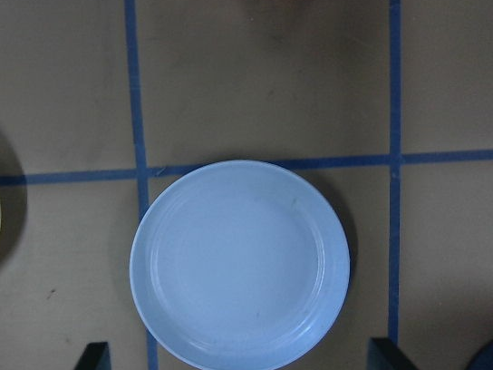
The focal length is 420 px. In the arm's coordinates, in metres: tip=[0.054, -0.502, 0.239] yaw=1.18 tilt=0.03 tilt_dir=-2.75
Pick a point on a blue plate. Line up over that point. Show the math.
Blue plate: pixel (240, 260)
Spot straight below the gripper: (224, 239)
Gap right in the picture ≈ 0.016 m
Gap up in the picture ≈ -0.020 m
Picture right, in the arm's axes = (cos(yaw), sin(yaw)) = (cos(1.18), sin(1.18)) = (0.381, 0.925)
Picture up, in the arm's axes = (-sin(yaw), cos(yaw)) = (-0.925, 0.381)
Move = gap right × picture right + gap up × picture up = 0.016 × (0.381, 0.925) + (-0.020) × (-0.925, 0.381) = (0.025, 0.007) m
Target = tip + move = (0.054, -0.502) + (0.025, 0.007) = (0.079, -0.495) m
Length of the move = √(0.025² + 0.007²) = 0.026 m
Lined up before moving (within 0.02 m)? 0.026 ≥ 0.02, so no
